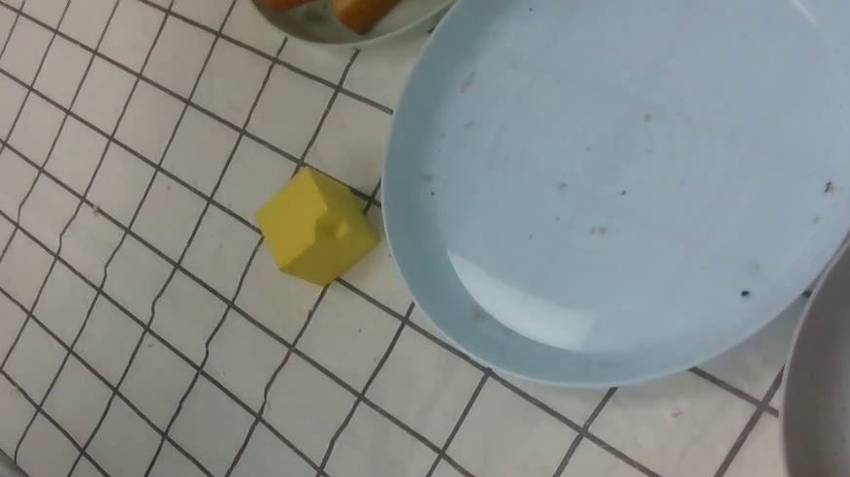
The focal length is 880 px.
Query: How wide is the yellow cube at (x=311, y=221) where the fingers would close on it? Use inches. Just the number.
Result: 1.8
